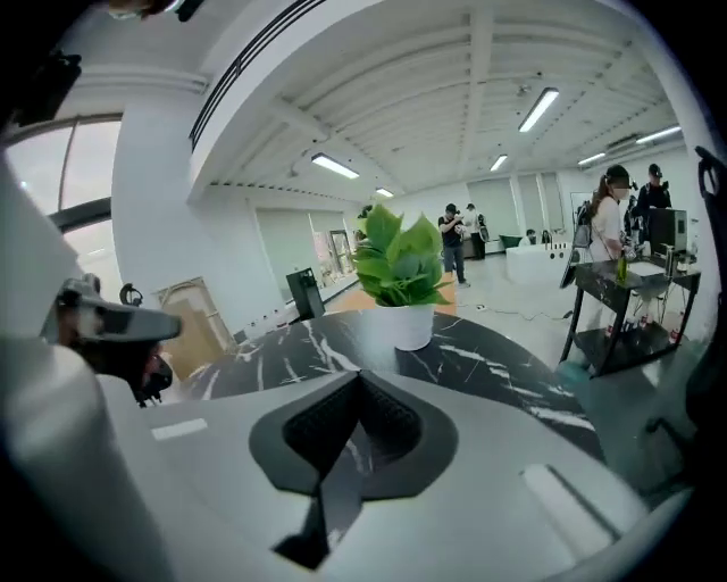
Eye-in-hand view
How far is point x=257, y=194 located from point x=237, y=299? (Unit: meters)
They're about 2.061 meters apart.
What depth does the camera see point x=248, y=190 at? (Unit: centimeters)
About 262.7 centimeters.
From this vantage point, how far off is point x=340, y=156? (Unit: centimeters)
It's roughly 255.8 centimeters from the lens.
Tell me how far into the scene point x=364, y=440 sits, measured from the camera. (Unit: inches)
That's 6.3 inches.
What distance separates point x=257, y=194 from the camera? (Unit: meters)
2.819 meters.
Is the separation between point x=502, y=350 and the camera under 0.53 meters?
yep
